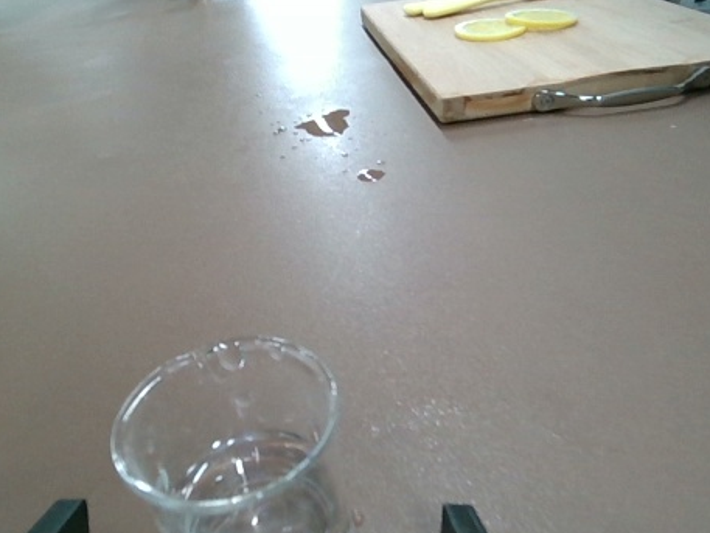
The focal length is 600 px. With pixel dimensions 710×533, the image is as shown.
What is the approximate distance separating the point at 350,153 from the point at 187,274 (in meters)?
0.15

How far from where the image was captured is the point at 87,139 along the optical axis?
0.45 metres

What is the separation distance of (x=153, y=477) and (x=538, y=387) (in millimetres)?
125

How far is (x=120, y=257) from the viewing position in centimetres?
29.8

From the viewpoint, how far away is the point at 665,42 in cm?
44.3

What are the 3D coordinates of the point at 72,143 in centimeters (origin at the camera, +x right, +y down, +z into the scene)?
(-21.6, -9.4, 44.8)

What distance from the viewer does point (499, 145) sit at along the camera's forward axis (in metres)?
0.37

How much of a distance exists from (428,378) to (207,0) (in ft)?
2.83

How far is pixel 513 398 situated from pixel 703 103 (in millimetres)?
291

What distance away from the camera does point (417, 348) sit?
0.726 feet

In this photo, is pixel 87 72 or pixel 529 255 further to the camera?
pixel 87 72

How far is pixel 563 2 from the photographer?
582mm

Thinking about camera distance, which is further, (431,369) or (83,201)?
(83,201)

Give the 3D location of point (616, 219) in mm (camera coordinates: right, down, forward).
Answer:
(119, -21, 285)

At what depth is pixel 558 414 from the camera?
0.626 feet

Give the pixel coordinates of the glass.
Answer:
(233, 476)

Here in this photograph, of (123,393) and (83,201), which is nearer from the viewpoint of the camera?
(123,393)

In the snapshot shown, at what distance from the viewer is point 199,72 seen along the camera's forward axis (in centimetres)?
57.9
